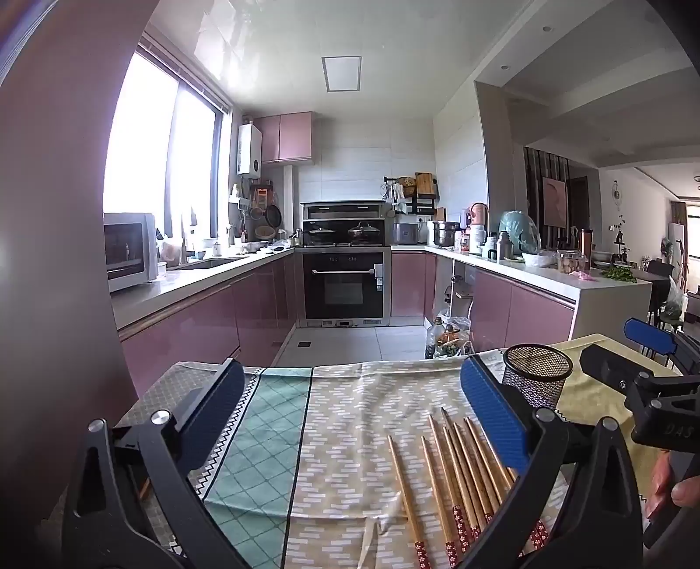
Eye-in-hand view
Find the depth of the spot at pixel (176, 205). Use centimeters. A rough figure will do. 162 centimeters
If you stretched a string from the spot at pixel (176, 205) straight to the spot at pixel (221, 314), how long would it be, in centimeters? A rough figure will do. 118 centimeters
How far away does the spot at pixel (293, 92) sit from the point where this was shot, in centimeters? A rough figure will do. 205 centimeters
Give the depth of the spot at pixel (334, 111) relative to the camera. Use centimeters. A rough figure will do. 254 centimeters
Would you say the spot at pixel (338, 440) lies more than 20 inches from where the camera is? No
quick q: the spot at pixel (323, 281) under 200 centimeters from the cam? No
